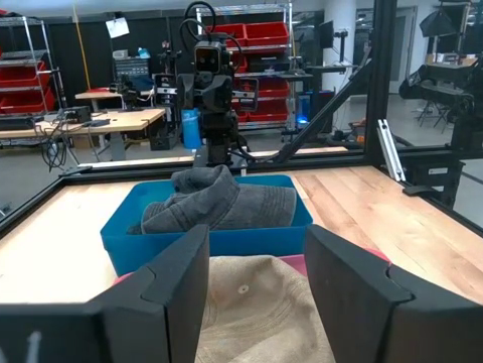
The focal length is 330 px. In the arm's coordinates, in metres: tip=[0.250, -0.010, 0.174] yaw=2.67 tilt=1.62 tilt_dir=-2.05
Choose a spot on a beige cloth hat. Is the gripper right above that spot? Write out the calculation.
Beige cloth hat: pixel (261, 322)
Going straight down, the gripper lands: below the image
Error right in the image ≈ 0.010 m
Error up in the image ≈ 0.117 m
Image right, in the arm's axes = (cos(yaw), sin(yaw)) = (cos(2.67), sin(2.67)) = (-0.891, 0.454)
Image up, in the arm's axes = (-sin(yaw), cos(yaw)) = (-0.454, -0.891)
Move = error right × image right + error up × image up = 0.010 × (-0.891, 0.454) + 0.117 × (-0.454, -0.891) = (-0.062, -0.100) m
Goal = tip + move = (0.250, -0.010) + (-0.062, -0.100) = (0.188, -0.110) m
Distance to move = √((-0.062)² + (-0.100)²) = 0.118 m
Lined up (within 0.02 m)? 0.118 ≥ 0.02, so no
